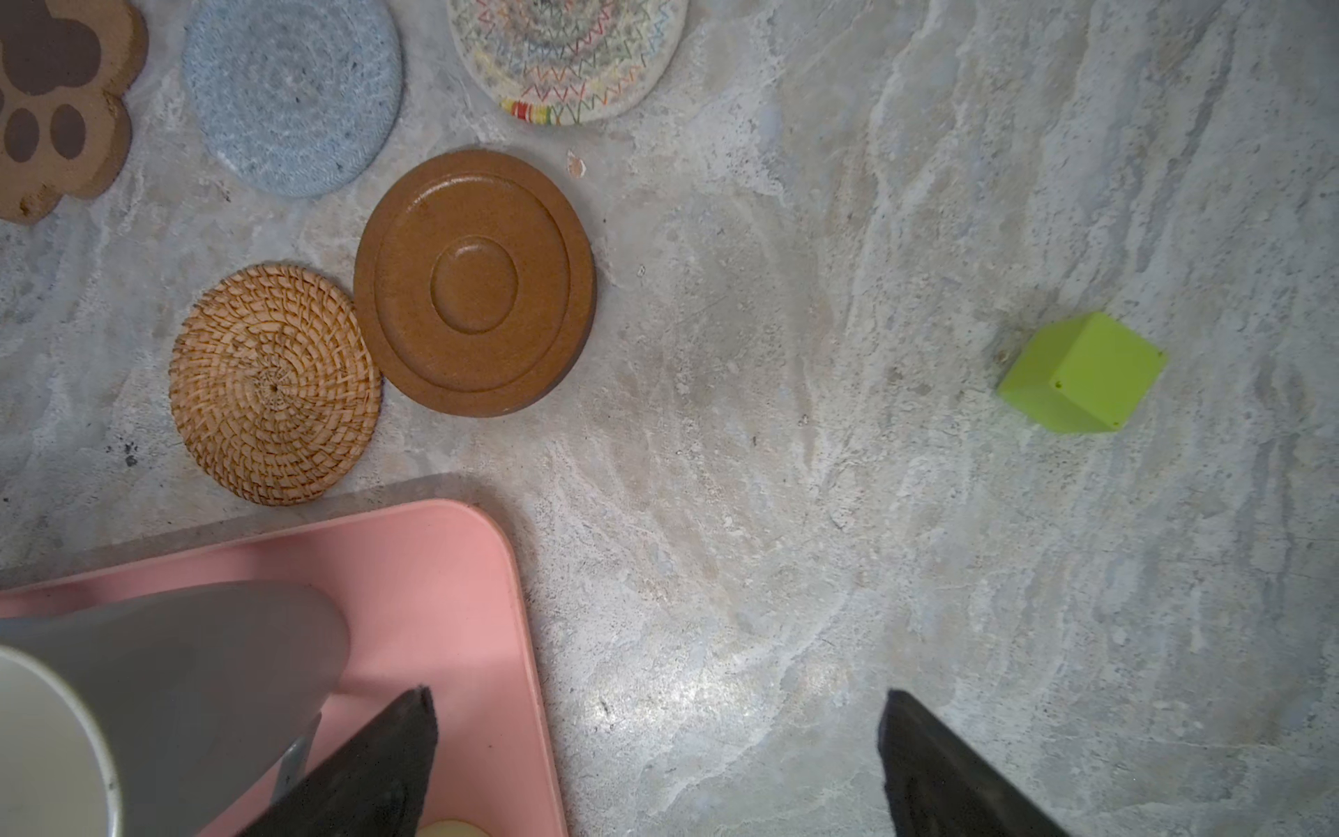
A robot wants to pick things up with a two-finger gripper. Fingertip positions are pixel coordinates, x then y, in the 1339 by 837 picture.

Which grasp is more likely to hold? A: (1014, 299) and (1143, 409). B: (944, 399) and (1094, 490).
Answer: A

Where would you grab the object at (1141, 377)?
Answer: [[981, 338], [1133, 430]]

